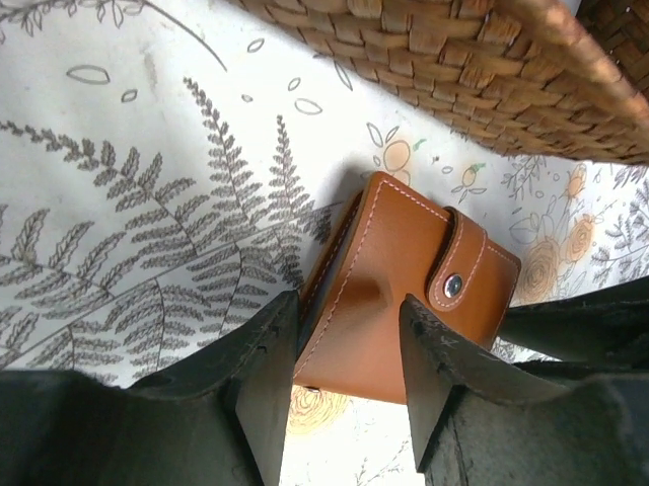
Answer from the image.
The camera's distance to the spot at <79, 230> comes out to 4.5 in.
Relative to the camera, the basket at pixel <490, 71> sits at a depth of 4.1 in.
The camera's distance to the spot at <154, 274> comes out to 5.0 in.
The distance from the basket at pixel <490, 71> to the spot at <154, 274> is 4.1 in.
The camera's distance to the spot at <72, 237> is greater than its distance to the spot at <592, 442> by 3.2 in.
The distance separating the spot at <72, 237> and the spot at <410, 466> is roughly 7.4 in.
